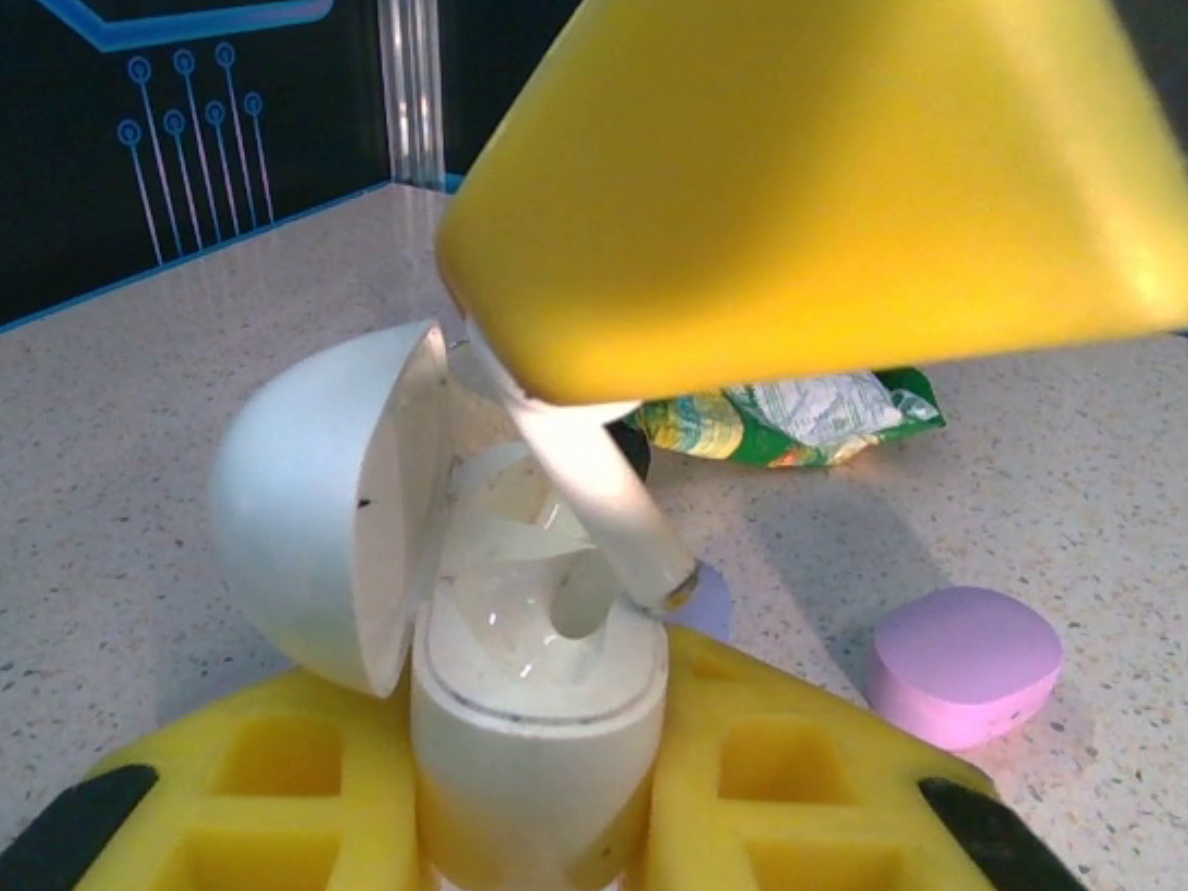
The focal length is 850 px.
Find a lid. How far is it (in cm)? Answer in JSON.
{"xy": [330, 481], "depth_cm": 5.9}
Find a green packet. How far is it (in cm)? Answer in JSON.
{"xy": [815, 422], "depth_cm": 37.4}
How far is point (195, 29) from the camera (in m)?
0.608
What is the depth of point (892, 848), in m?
0.054
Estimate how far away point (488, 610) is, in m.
0.063
